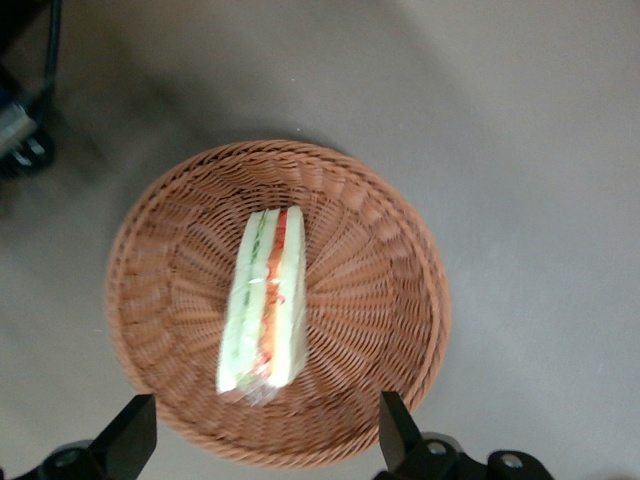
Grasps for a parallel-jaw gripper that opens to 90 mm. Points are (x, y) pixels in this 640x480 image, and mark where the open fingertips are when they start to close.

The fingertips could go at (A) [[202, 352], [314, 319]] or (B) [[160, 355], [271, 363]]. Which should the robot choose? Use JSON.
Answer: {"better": "A", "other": "finger_hits_object"}

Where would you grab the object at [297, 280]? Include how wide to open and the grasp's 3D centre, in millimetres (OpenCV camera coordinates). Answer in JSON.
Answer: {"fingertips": [[208, 329], [311, 338]], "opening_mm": 75, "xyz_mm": [-46, 65, 281]}

